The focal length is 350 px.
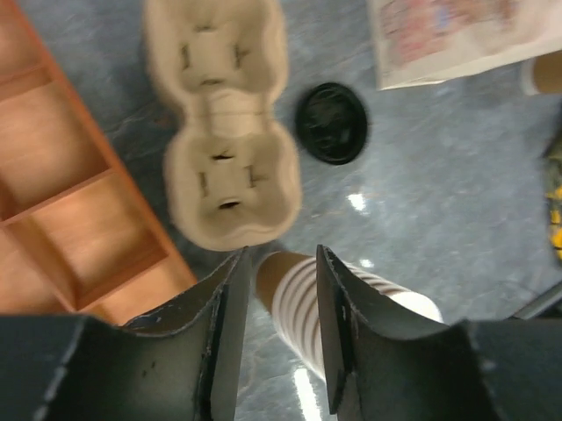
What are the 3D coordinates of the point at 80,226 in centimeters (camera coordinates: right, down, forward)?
(-17.8, 1.3, 29.6)

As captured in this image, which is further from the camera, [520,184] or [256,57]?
[520,184]

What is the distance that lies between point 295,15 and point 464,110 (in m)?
0.288

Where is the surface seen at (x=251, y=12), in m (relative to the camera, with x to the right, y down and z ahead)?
(-0.028, -0.159, 0.273)

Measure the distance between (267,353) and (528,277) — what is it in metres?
0.509

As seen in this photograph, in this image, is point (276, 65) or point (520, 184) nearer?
point (276, 65)

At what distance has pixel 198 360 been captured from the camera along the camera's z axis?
62mm

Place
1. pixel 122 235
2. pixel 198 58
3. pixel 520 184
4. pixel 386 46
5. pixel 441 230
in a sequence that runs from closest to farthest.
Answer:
pixel 198 58
pixel 122 235
pixel 386 46
pixel 441 230
pixel 520 184

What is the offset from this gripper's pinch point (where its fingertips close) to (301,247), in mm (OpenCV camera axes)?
(20, 23, 250)

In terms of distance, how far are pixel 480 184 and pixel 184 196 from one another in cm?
46.4

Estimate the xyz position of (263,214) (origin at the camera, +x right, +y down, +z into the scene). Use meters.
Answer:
(-0.020, 0.002, 0.303)

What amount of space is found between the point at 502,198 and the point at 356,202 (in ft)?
0.971

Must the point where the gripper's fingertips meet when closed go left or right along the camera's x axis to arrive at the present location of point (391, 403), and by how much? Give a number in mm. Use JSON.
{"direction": "right", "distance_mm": 17}

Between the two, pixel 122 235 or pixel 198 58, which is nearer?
pixel 198 58

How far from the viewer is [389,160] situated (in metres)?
0.444

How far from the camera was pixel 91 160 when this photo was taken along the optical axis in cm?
29.5

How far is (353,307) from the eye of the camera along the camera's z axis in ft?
0.274

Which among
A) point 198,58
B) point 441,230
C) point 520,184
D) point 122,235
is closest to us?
point 198,58

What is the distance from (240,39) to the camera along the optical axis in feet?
0.930

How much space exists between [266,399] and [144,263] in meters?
0.227

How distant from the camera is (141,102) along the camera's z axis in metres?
0.311

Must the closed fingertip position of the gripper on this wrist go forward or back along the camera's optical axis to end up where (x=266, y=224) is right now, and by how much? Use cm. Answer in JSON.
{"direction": "forward", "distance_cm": 14.3}

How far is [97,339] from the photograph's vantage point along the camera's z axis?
0.035 m

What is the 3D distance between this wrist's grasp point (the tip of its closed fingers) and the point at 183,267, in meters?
0.171

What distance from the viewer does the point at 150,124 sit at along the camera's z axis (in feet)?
1.036

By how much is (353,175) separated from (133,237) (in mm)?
256

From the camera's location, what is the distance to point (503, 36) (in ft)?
0.938
